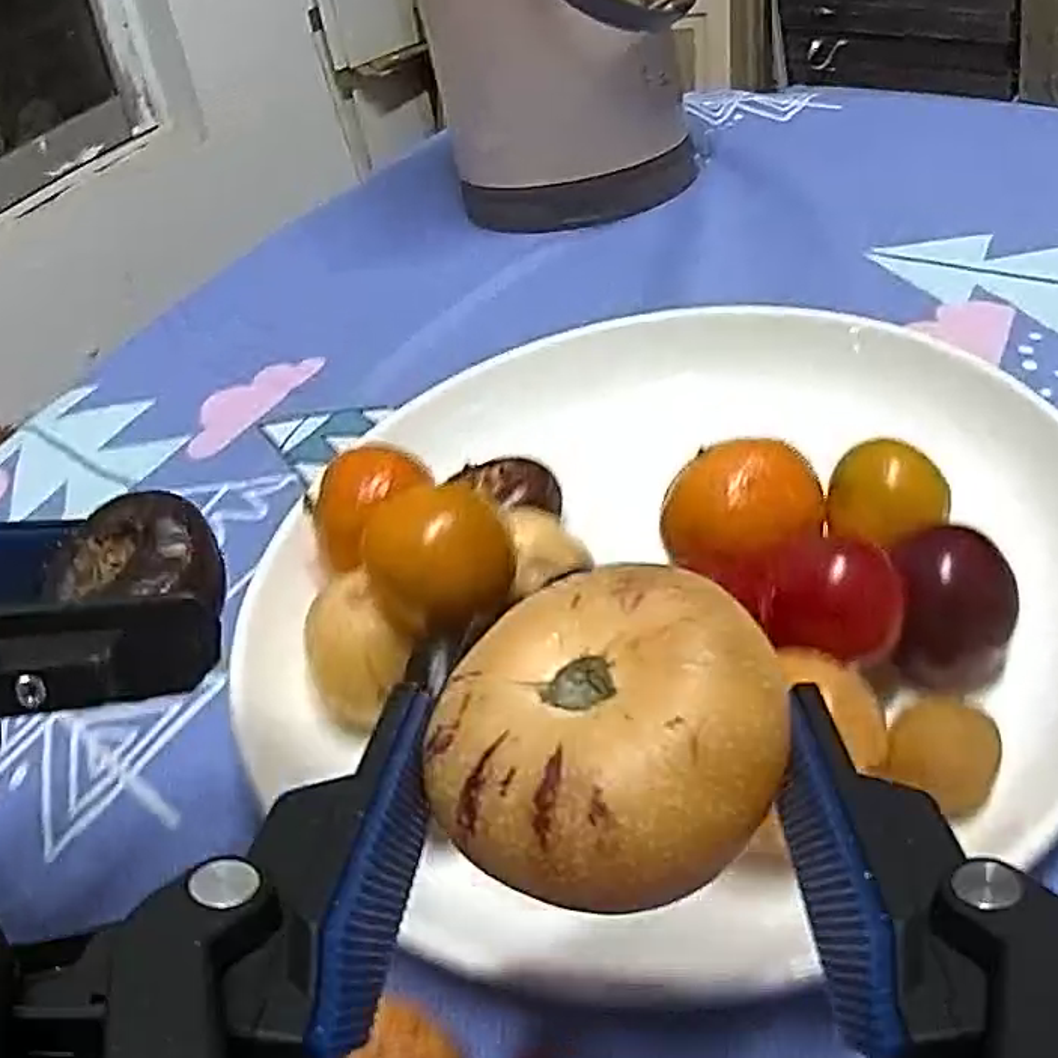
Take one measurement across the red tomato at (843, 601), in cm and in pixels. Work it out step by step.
True span ≈ 3.1 cm
Edges: (771, 592), (903, 609)
Span in pixels = √((903 - 771)² + (609 - 592)²) = 133 px
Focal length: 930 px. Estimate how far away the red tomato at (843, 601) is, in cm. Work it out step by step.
Distance = focal length · true span / span in pixels = 930 · 3.1 / 133 = 21.7 cm
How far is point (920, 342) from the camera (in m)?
0.306
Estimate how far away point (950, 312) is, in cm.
39.0
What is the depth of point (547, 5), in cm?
46.6
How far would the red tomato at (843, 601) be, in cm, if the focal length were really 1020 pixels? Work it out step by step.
Distance = focal length · true span / span in pixels = 1020 · 3.1 / 133 = 23.8 cm
